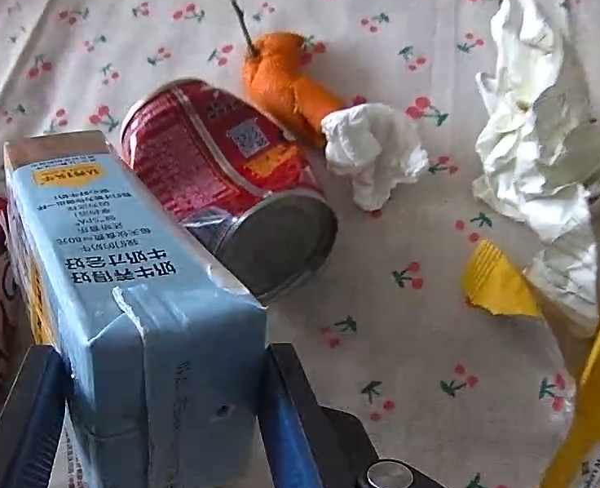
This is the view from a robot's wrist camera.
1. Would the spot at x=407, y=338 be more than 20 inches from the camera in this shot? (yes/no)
No
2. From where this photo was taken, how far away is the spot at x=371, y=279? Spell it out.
Nine inches
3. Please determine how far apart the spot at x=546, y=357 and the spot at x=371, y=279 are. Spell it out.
Three inches
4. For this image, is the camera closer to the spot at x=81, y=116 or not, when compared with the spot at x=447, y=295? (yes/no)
No
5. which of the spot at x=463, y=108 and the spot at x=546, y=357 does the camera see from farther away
The spot at x=463, y=108
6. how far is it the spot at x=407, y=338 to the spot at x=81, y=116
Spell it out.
Eight inches
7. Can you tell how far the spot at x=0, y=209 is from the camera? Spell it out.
Eight inches
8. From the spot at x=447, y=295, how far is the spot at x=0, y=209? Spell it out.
Seven inches
